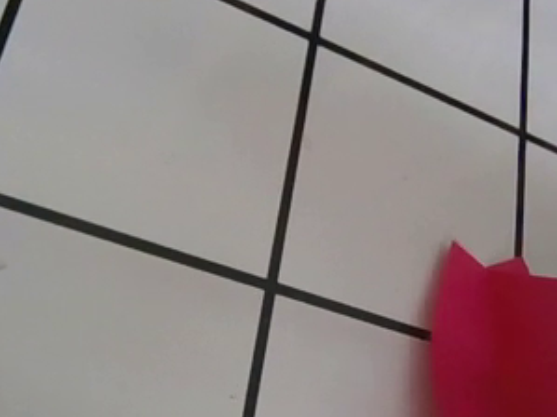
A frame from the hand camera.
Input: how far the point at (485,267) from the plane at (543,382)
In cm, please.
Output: 5.0 cm.
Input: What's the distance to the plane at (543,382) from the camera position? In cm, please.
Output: 24.5 cm.
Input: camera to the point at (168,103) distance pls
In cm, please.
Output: 24.4 cm.
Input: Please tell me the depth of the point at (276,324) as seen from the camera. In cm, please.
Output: 23.1 cm.
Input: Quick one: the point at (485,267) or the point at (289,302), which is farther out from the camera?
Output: The point at (485,267).
